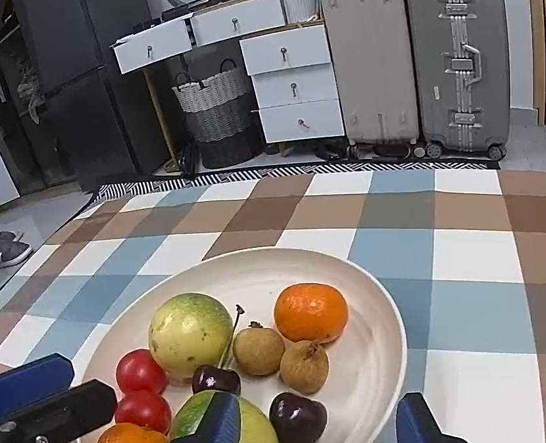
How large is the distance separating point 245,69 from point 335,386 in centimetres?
173.1

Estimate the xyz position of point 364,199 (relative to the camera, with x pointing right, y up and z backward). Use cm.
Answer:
(8.6, 2.2, -37.7)

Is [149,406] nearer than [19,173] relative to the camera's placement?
Yes

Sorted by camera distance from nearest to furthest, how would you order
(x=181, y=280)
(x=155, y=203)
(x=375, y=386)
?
(x=375, y=386) → (x=181, y=280) → (x=155, y=203)

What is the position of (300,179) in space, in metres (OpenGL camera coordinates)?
(0.030, 0.048, -0.453)

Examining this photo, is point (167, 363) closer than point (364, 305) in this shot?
Yes

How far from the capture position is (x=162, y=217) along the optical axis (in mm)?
459

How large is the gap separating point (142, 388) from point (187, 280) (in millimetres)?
96

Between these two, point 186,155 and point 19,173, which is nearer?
point 186,155

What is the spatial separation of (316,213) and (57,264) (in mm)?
319

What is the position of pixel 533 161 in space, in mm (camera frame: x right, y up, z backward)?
(993, 285, -1338)

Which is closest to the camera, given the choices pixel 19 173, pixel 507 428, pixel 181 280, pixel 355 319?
pixel 507 428

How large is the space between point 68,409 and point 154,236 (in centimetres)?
30.4

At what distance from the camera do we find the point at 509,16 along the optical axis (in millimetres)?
1461

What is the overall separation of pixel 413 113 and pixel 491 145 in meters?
0.322

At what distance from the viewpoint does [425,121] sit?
1439 millimetres

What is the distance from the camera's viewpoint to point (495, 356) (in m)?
0.191

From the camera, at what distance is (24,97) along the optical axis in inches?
82.66

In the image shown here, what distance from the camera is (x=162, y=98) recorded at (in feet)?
6.370

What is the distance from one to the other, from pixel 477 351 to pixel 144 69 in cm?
194.4

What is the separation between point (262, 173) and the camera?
169.8cm

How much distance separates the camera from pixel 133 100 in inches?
74.62

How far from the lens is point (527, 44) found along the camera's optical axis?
4.901 feet
